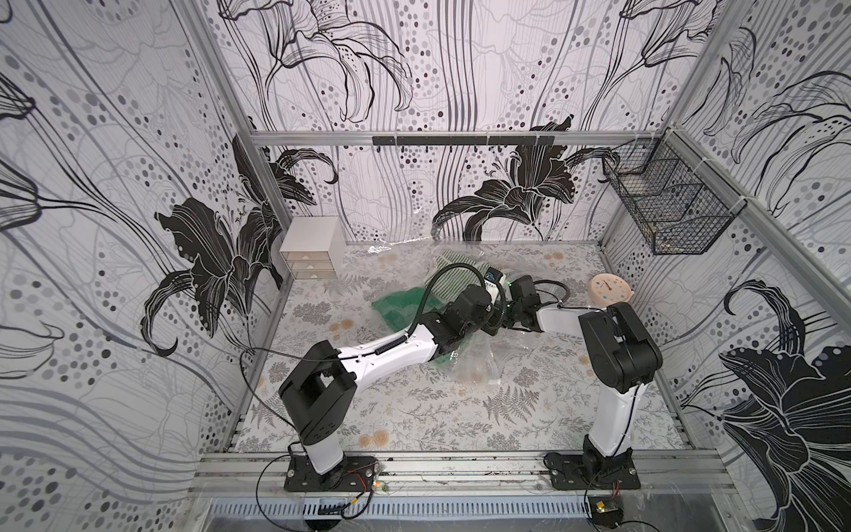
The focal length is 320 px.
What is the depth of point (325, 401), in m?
0.44
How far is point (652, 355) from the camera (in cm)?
53.1
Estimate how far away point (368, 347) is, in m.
0.51
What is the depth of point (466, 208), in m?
1.17
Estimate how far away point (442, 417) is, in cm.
83.4
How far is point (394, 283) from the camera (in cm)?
112.1
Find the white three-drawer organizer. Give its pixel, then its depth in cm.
(312, 247), 102.5 cm
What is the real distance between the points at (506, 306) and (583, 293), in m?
0.35
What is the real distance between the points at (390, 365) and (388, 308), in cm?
49.4
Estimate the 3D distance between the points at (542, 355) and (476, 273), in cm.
41.3
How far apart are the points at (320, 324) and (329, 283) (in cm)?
15.7
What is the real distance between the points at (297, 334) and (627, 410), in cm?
87.3
